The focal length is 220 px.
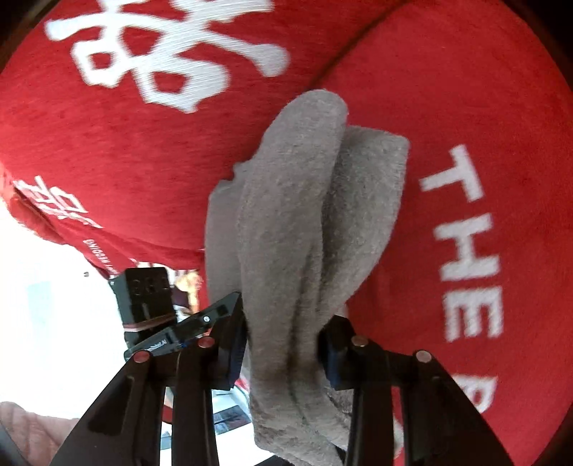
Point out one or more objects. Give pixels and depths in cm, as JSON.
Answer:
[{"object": "sock", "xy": [304, 215], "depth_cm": 8.3}]

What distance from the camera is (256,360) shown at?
0.315 feet

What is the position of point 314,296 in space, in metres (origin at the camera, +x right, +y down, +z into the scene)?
(0.015, 0.023, 0.090)

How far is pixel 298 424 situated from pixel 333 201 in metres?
0.13

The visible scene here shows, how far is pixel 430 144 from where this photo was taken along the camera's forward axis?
0.301 ft

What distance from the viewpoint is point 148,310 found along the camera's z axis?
0.21 metres

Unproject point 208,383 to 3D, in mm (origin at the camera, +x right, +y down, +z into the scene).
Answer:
(-24, 49, 61)

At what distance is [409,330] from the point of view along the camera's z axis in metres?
0.11

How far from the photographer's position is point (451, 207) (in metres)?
0.09

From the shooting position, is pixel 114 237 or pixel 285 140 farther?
pixel 114 237

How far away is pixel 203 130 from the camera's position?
0.18 metres

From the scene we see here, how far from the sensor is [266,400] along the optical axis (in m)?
0.10

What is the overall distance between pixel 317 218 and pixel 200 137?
0.538 feet

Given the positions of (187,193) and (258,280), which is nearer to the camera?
(258,280)

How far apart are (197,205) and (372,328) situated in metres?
0.30

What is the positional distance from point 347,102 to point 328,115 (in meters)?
0.09

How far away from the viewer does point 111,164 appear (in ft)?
0.64

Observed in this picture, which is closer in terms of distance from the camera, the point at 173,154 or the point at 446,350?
the point at 446,350
